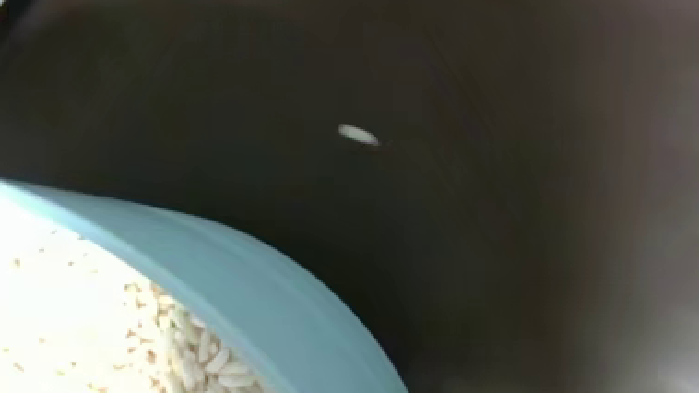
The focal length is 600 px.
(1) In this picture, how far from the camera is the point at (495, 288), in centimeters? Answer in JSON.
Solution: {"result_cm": 10.1}
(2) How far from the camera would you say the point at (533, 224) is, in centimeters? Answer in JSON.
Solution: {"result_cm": 9.9}
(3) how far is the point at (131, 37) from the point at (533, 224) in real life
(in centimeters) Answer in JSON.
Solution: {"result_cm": 7.9}
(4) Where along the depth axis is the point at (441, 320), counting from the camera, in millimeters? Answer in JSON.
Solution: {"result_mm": 104}
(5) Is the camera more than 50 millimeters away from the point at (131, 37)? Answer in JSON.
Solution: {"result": true}
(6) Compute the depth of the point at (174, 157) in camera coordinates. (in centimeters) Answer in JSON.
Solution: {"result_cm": 11.5}
